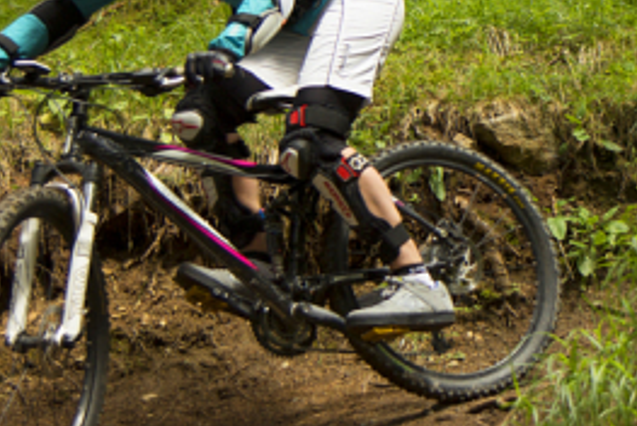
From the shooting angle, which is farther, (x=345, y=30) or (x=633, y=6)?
(x=633, y=6)

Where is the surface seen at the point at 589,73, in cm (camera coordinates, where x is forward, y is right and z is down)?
(523, 140, -71)

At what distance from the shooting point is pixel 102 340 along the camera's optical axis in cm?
398

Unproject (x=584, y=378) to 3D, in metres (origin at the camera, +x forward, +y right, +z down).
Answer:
(3.19, 0.82, 0.51)

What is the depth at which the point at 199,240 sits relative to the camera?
3.90 meters

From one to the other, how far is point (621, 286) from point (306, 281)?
1245mm

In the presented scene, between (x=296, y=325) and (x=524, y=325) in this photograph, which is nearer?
(x=296, y=325)

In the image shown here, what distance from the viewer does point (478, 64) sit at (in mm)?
5469

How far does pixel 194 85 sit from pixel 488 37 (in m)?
2.53

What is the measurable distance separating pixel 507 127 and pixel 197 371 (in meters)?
1.87

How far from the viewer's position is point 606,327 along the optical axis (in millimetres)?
3540

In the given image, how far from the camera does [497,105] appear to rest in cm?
517

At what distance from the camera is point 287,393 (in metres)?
4.65

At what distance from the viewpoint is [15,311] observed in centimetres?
348

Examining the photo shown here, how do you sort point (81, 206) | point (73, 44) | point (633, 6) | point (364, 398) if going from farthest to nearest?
point (73, 44)
point (633, 6)
point (364, 398)
point (81, 206)

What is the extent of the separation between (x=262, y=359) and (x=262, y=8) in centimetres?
213

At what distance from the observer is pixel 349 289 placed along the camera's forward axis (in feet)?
13.1

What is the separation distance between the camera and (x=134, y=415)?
4.69 m

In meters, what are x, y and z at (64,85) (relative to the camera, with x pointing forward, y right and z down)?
(3.53, -0.82, -0.42)

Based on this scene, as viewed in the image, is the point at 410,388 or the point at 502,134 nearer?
the point at 410,388

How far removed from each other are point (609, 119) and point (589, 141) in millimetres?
150

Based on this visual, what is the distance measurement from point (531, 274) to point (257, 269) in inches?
56.3

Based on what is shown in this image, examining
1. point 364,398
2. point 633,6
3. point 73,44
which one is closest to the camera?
point 364,398
